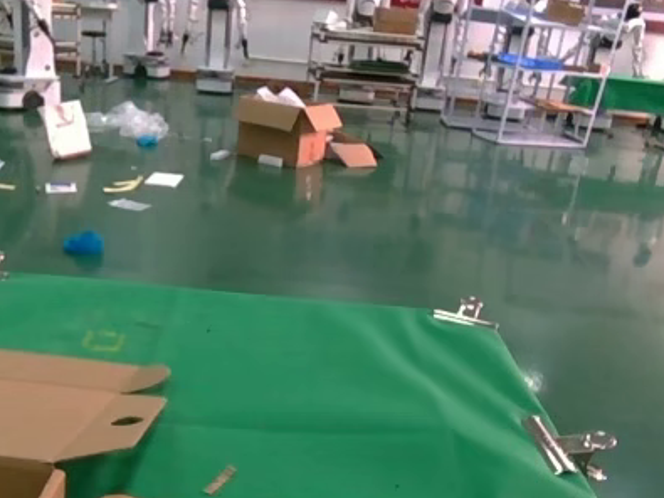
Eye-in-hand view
measured depth of the spot at 661,307 ... 2.82 meters
nearer of the spot at 217,221 and the spot at 656,158 ... The spot at 217,221
viewer distance to the spot at 57,266 ... 2.56 meters
est. distance the spot at 437,399 to the spot at 463,110 ... 5.57 meters
camera-nearest of the spot at 437,399 and the spot at 463,110 ... The spot at 437,399
range the spot at 217,221 to the spot at 661,307 ... 1.97 meters
